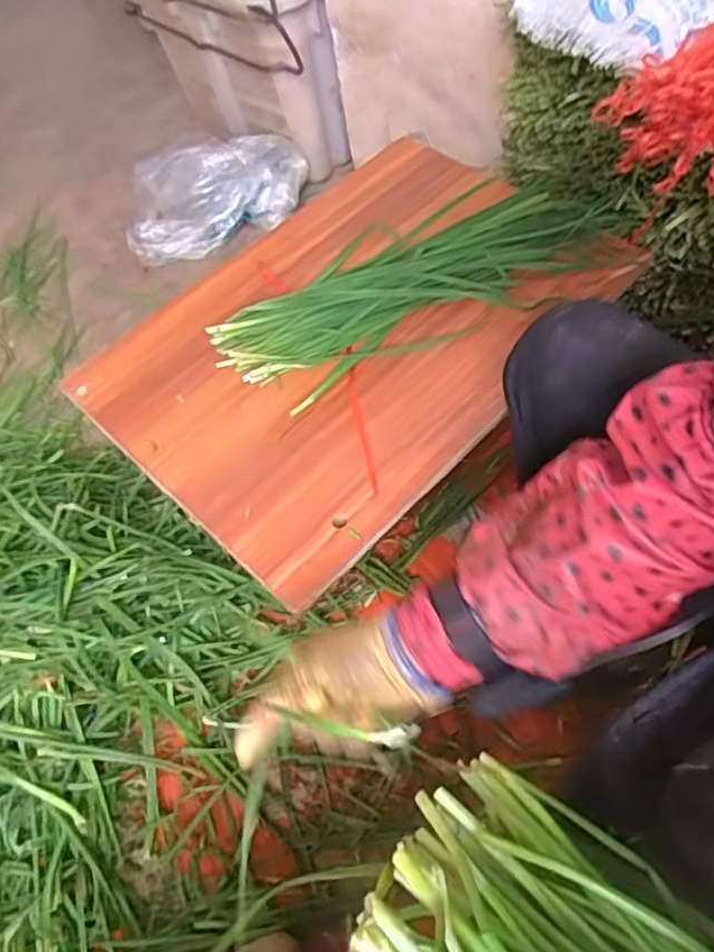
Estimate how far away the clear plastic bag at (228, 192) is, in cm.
119.3
